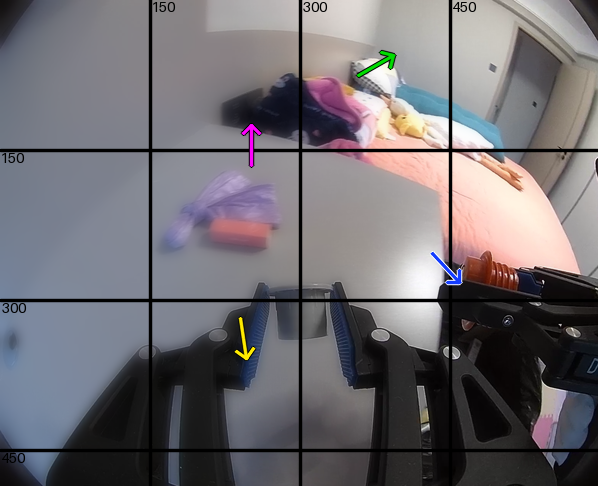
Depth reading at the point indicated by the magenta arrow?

56.3 cm, roughly.

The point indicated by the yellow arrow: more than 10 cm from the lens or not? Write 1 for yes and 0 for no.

0

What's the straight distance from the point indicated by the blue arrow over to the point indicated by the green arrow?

About 295.3 cm apart.

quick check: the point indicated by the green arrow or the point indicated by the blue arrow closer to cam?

Closer: the point indicated by the blue arrow

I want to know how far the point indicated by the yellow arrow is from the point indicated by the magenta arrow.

Roughly 61.2 cm in a straight line.

